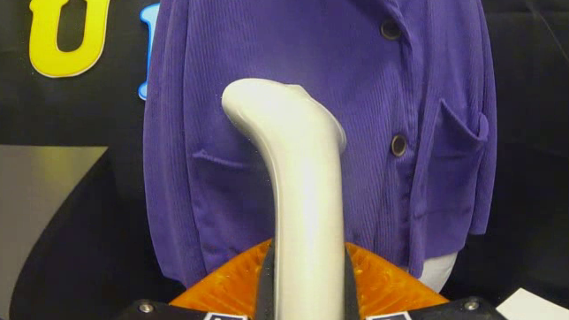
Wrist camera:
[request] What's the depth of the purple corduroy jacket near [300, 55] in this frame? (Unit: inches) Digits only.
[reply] 9.6
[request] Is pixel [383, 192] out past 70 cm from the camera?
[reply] No
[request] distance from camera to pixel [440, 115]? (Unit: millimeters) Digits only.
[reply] 264
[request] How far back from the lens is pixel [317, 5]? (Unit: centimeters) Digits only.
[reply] 22.8
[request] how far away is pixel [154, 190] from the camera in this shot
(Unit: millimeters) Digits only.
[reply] 289
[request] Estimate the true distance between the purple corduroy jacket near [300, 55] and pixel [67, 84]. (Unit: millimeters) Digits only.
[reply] 757
